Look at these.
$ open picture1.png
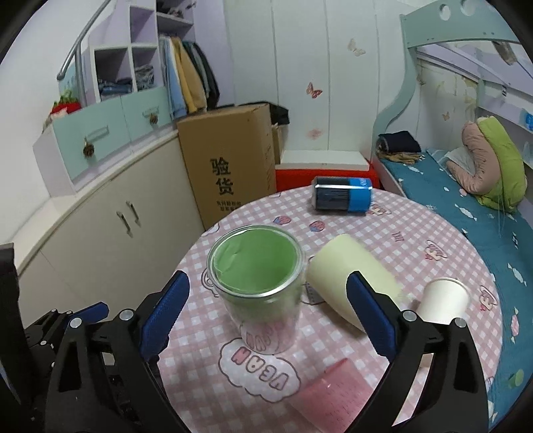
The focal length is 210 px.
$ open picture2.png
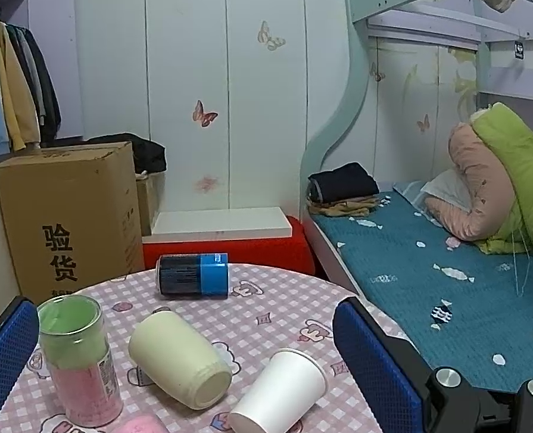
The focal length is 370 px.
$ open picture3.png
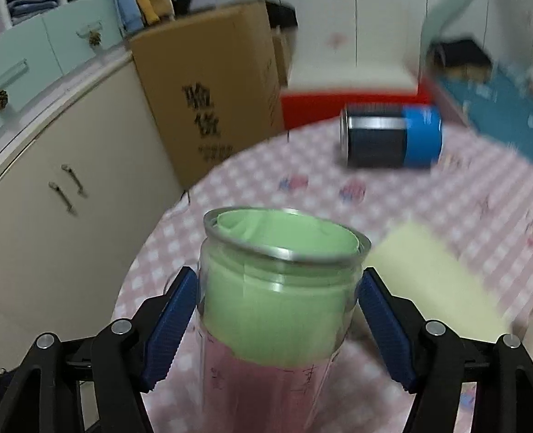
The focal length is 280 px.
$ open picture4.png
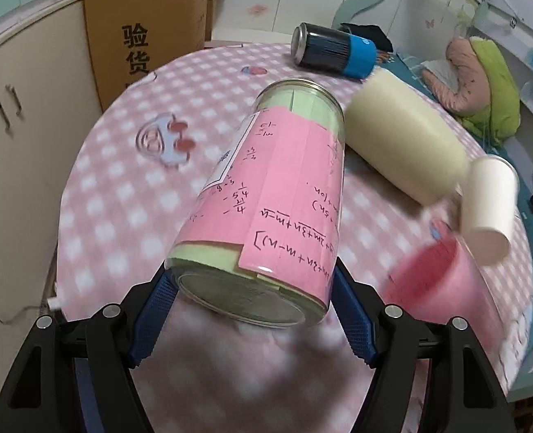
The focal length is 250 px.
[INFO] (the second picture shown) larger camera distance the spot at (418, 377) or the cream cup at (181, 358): cream cup at (181, 358)
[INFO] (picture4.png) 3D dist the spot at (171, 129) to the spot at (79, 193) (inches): 3.7
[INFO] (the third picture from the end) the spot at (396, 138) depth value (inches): 76.3
